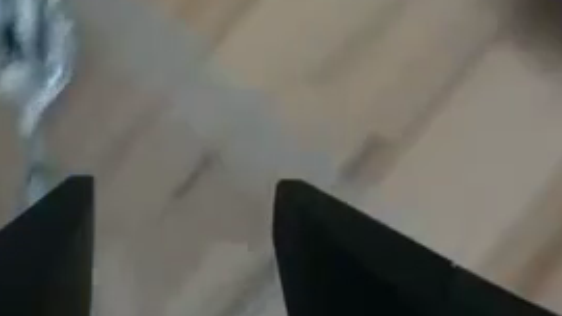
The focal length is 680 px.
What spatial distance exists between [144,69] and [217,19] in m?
0.030

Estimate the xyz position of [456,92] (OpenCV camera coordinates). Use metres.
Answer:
(0.057, -0.023, 0.241)

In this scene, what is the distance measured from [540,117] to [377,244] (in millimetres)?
177

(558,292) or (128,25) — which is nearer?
(128,25)

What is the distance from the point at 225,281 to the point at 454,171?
8.4 centimetres

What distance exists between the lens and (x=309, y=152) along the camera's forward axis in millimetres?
234

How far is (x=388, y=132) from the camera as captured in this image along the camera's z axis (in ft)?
0.780

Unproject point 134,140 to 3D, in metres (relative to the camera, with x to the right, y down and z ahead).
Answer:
(-0.050, -0.006, 0.225)

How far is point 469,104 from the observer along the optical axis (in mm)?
242

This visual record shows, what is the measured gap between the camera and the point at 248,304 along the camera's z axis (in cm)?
23.2

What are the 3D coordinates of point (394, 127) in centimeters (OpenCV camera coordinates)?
(3.6, -1.1, 23.8)

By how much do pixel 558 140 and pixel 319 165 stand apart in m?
0.079

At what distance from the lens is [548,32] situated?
0.245 m

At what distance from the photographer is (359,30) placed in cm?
23.5

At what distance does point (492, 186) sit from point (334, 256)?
0.552 feet

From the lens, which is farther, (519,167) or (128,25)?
(519,167)

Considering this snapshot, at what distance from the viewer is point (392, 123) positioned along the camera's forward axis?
23.8 centimetres

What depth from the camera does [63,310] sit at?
77mm

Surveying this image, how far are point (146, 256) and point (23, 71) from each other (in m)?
0.076

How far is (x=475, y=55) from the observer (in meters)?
0.242
